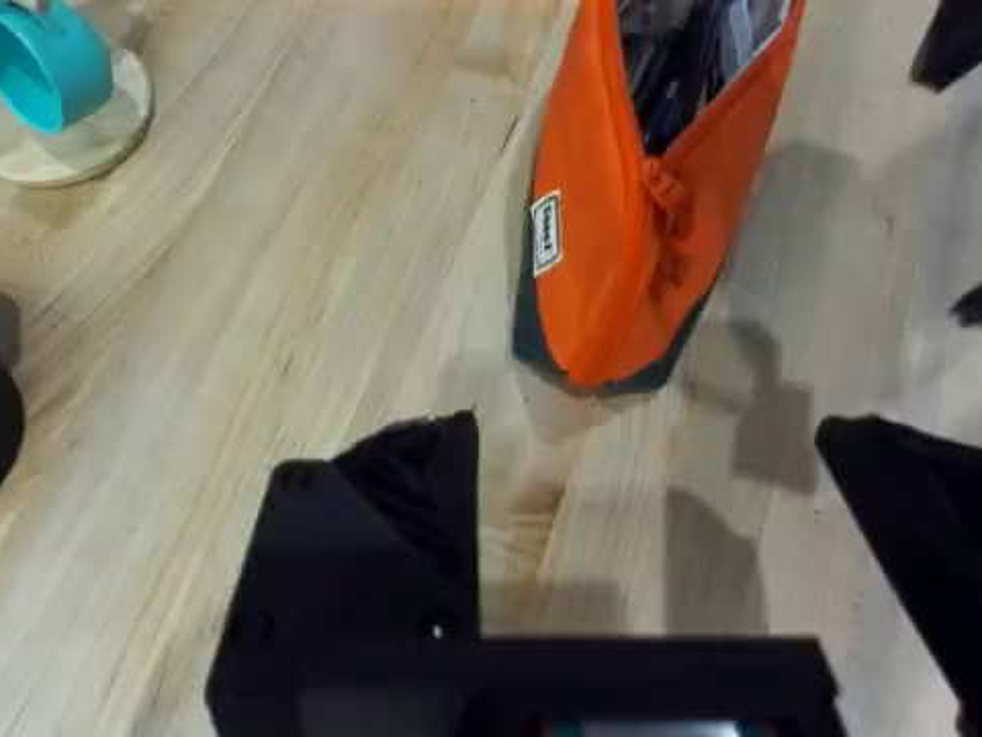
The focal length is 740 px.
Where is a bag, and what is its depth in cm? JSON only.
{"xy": [635, 218], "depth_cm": 28.8}
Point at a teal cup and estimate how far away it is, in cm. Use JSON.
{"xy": [39, 48], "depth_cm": 31.7}
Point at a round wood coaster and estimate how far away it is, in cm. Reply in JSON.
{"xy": [39, 160], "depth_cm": 38.7}
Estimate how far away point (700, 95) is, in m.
0.375
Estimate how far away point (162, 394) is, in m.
0.355
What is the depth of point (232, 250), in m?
0.382
